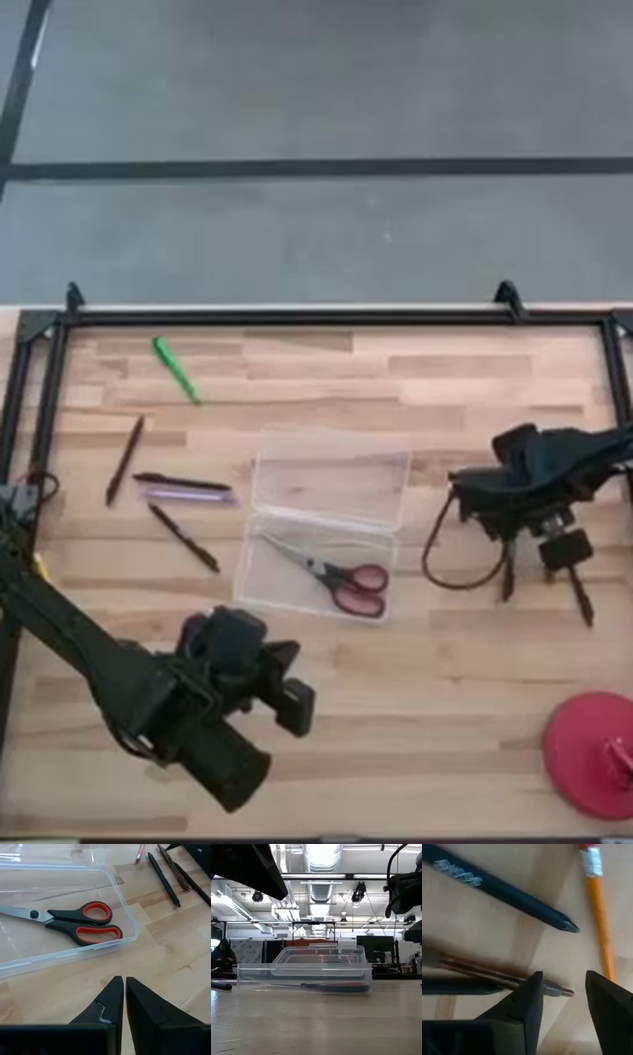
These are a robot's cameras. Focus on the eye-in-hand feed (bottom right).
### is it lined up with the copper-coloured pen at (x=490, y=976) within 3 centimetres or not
No.

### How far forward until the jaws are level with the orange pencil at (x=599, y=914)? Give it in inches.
0.9 inches forward.

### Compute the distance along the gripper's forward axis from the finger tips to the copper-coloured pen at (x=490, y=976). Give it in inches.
Still 0.6 inches.

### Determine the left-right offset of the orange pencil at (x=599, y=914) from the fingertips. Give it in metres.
Around 0.020 metres to the right.

